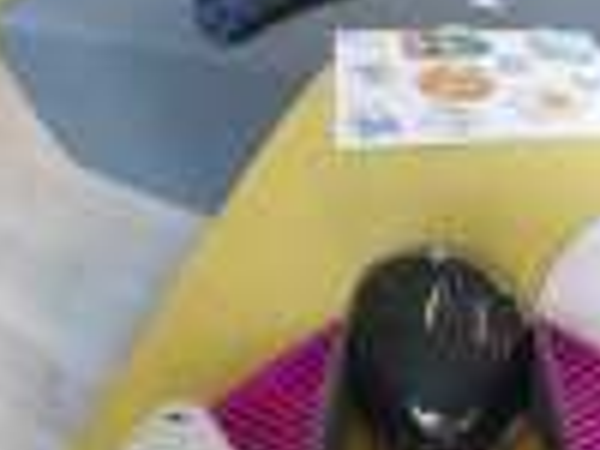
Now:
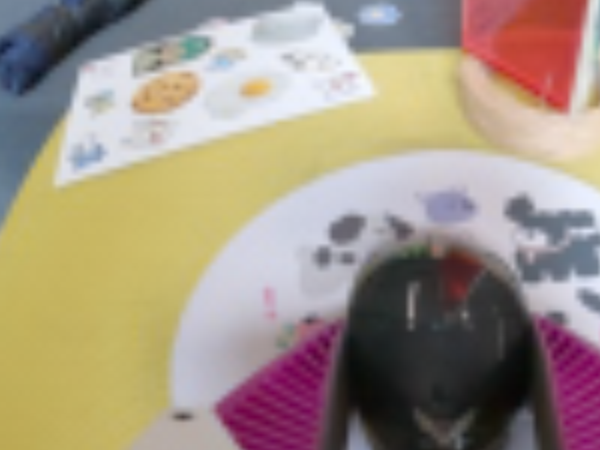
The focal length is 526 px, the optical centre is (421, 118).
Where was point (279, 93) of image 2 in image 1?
[581, 109]
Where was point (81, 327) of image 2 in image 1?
hidden
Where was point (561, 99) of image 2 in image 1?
out of view
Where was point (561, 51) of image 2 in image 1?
out of view
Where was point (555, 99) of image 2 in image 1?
out of view
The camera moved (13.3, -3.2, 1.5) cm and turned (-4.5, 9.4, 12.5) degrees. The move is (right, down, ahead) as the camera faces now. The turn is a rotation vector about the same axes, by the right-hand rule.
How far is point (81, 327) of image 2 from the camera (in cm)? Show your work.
In image 1: hidden, so can't triangulate
Estimated depth ≈ 19.6 cm
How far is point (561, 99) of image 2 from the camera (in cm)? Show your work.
In image 1: out of view, so can't triangulate
Estimated depth ≈ 26.9 cm
